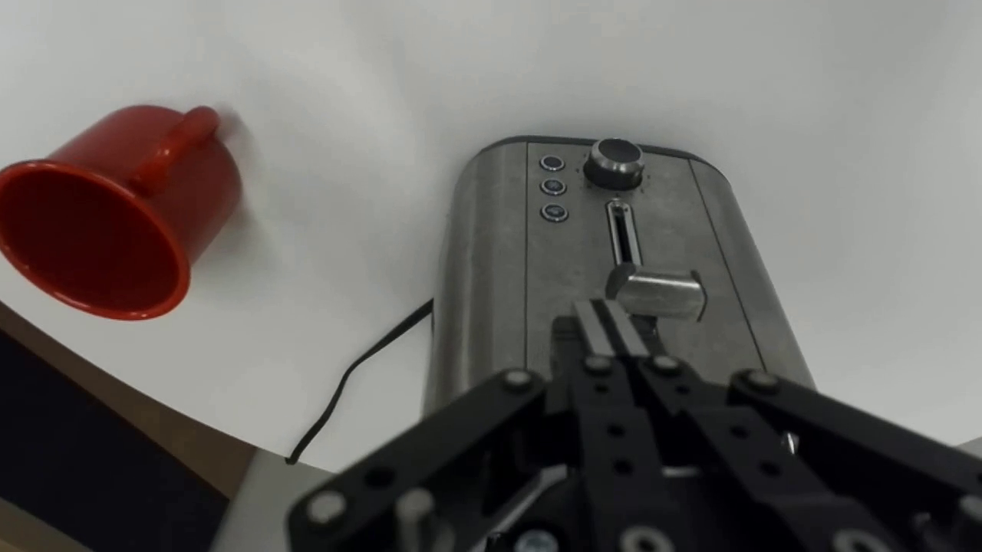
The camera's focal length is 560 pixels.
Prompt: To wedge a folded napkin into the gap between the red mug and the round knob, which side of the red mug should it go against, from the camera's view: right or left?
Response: Right

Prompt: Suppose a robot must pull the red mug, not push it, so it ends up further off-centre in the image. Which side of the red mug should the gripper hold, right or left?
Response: Left

